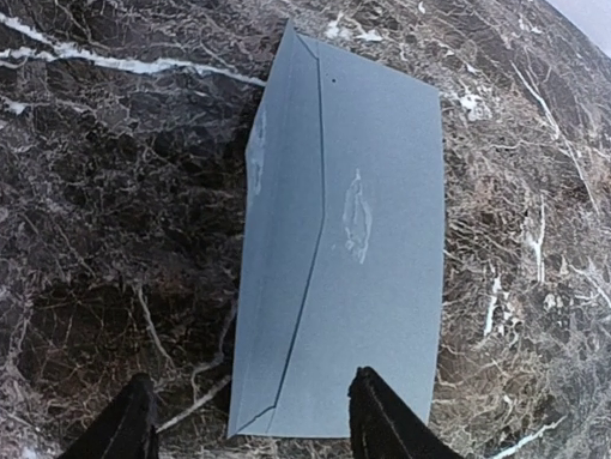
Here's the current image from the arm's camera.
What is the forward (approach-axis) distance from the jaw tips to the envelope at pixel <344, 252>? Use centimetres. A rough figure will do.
About 10 centimetres
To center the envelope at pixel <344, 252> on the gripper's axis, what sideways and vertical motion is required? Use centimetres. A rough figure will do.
5 centimetres to the right, 3 centimetres down
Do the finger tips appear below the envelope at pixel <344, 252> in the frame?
Yes
